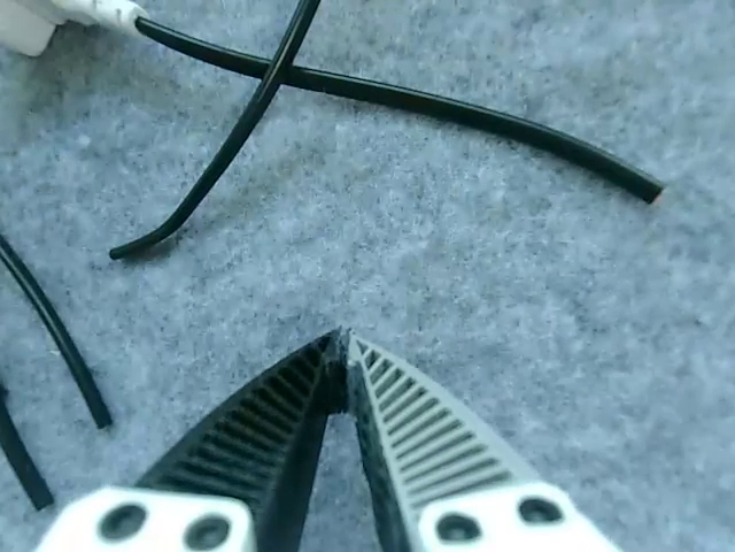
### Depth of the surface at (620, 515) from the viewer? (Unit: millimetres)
About 114 mm from the camera.

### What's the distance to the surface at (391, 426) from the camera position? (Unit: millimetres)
It's about 95 mm away.

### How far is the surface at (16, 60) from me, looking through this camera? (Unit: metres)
About 0.147 m.

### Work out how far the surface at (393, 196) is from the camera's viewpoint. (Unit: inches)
Roughly 4.9 in.

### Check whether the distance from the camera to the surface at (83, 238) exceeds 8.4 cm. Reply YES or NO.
YES

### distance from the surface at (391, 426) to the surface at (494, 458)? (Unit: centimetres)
Around 1.9 cm, point to point.

